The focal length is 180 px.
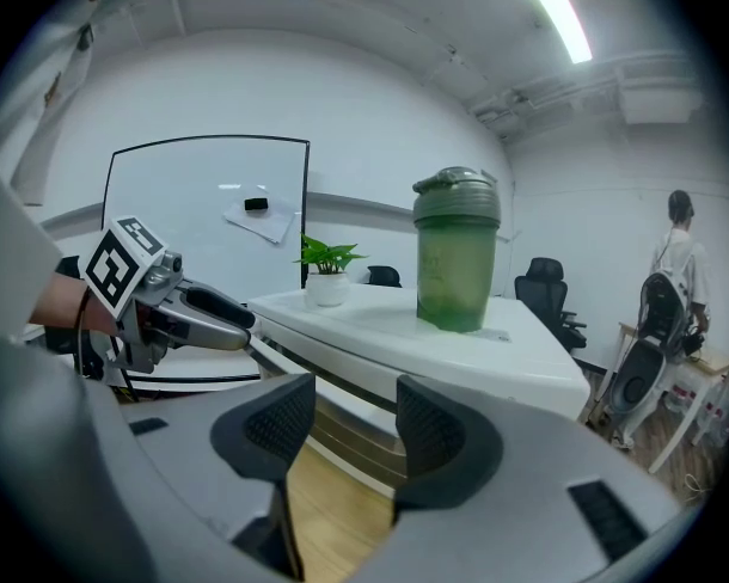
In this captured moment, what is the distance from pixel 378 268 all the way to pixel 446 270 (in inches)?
48.95

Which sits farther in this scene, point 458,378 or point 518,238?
point 518,238

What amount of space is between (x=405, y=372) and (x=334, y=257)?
6.14 inches

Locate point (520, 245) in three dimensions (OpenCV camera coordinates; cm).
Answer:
(225.0, -64.2, 209.0)

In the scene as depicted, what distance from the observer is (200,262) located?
0.672m

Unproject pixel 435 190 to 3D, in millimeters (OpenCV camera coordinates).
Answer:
(63, -89, 140)

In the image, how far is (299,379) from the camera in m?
0.097

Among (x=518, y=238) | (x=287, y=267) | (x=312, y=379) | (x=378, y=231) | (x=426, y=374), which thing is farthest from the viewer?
(x=518, y=238)

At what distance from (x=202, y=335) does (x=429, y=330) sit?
22.2cm

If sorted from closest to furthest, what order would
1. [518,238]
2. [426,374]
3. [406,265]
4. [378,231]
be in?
[426,374], [378,231], [406,265], [518,238]

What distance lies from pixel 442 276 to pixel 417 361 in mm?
79

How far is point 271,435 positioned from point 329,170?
129.5cm

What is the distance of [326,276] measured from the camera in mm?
223

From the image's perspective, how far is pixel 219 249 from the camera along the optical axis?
2.319 feet

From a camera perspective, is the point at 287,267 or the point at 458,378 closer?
the point at 458,378

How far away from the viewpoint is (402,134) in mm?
1187

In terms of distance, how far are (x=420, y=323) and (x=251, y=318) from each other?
212 millimetres

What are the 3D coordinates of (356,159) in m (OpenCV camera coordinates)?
(-0.049, -0.921, 1.080)

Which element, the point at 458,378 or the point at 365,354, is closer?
the point at 458,378

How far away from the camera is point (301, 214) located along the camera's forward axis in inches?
33.84

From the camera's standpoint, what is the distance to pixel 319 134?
3.080ft

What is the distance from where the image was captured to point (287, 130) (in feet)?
2.783

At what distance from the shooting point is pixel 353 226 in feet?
4.268
